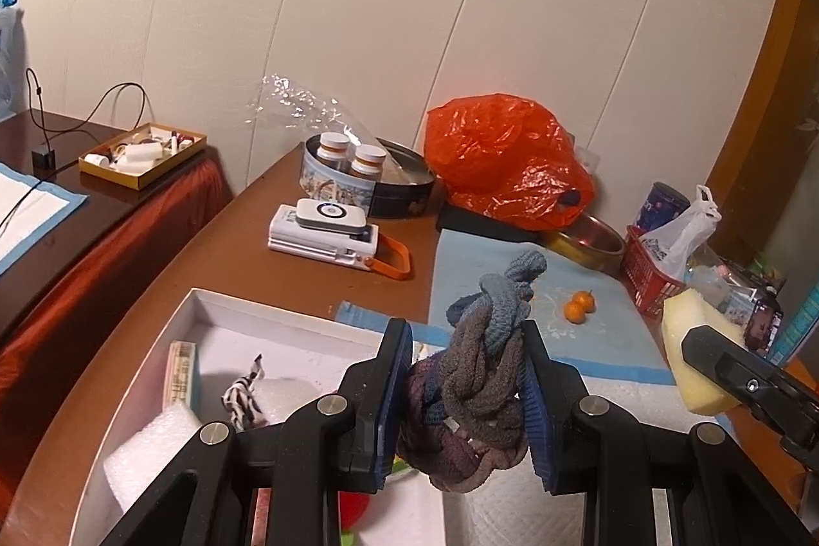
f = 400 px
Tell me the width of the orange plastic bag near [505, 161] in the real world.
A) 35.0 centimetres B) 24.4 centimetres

B

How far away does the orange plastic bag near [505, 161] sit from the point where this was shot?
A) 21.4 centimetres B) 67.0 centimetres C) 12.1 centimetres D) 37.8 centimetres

B

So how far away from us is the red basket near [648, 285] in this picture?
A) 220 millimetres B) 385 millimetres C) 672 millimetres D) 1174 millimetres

C

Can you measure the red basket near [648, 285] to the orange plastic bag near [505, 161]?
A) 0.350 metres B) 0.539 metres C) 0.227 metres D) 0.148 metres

A

